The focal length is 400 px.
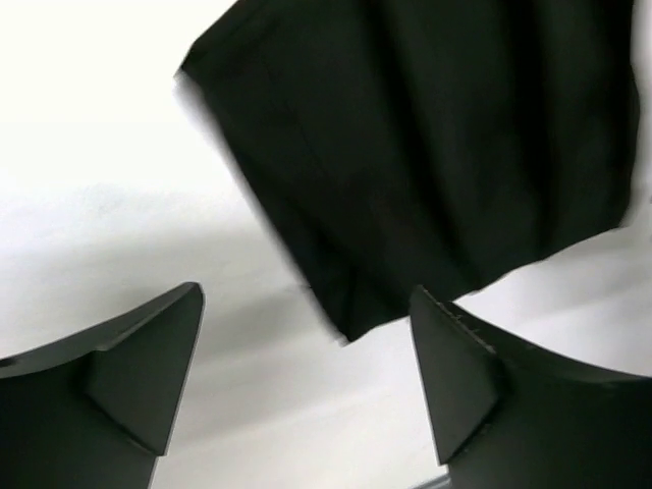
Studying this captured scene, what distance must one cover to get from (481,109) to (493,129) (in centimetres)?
1.7

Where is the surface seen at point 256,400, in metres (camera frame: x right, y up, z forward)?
(-0.038, -0.092, 0.241)

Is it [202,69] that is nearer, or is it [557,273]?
[202,69]

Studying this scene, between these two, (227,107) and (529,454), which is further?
(227,107)

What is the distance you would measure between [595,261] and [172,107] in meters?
0.344

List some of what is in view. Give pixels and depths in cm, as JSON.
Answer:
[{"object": "clothing", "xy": [428, 153], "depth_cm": 22.5}]

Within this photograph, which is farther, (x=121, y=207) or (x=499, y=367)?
(x=121, y=207)

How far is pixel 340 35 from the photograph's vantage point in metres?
0.198

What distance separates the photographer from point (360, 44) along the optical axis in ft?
0.660

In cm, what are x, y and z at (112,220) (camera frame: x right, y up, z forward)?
(-9.9, 1.3, 19.0)

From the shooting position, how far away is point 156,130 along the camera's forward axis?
0.190 m

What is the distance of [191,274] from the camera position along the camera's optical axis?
21.0cm

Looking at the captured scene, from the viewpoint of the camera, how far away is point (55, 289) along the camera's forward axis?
0.188 metres

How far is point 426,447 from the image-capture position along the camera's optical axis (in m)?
0.308

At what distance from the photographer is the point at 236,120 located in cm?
20.0

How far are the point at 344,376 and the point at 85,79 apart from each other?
21.7cm

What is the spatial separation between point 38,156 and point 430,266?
0.214 metres

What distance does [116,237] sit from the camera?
193 millimetres
